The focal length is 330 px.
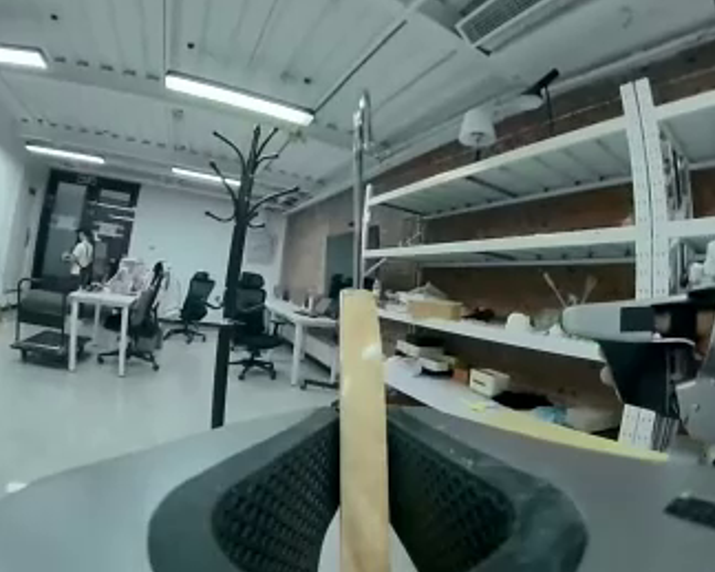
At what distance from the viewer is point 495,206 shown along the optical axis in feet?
7.41

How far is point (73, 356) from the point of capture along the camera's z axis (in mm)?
2656

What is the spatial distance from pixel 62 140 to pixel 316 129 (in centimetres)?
390.7

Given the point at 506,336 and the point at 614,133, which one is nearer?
the point at 614,133

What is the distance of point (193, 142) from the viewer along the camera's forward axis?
413.7 centimetres

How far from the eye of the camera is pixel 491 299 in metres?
2.28

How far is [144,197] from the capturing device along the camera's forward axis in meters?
5.33

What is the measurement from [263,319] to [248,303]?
0.929 ft

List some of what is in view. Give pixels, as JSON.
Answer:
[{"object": "wooden bar", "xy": [360, 509]}]

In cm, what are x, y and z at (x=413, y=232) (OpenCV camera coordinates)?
(53.2, -49.5, 306.8)

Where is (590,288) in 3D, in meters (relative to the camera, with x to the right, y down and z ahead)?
(1.155, 0.033, 1.468)

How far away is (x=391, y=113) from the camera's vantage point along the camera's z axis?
304.3 cm

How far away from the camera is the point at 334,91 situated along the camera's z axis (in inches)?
104.19

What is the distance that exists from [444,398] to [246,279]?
2.94 metres

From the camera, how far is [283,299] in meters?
6.19

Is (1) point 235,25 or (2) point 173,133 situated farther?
(2) point 173,133

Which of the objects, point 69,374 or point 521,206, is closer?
point 521,206

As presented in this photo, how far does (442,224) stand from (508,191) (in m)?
0.79
